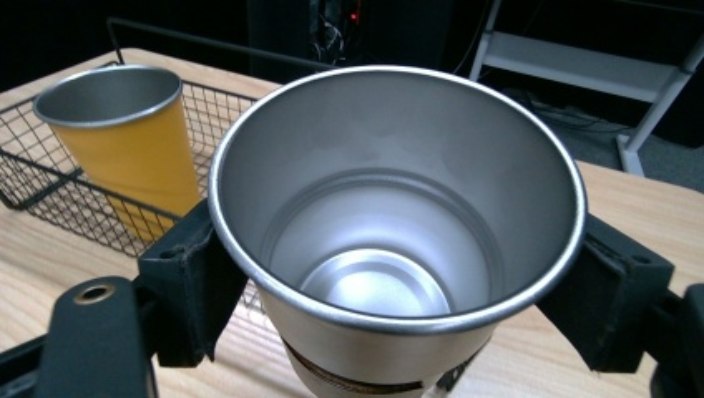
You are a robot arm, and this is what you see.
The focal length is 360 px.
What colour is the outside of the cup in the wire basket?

Yellow-orange

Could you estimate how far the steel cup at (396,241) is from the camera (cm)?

12.8 centimetres

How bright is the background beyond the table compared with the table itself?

Mostly much darker

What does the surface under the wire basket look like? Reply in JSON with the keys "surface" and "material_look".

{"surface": "table top", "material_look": "light wood"}

